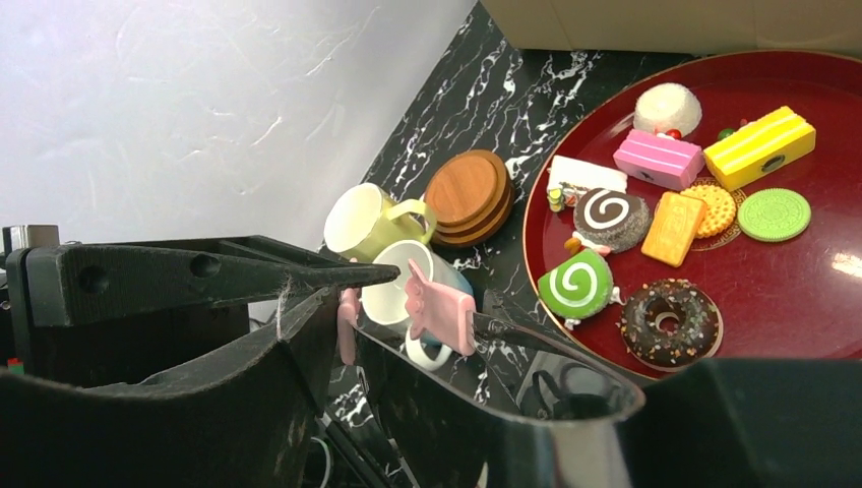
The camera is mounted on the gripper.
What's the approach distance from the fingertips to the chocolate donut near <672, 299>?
roughly 9.4 centimetres
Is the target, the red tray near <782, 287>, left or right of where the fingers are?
right
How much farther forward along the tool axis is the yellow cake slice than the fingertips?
roughly 19.1 centimetres
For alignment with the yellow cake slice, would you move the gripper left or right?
right
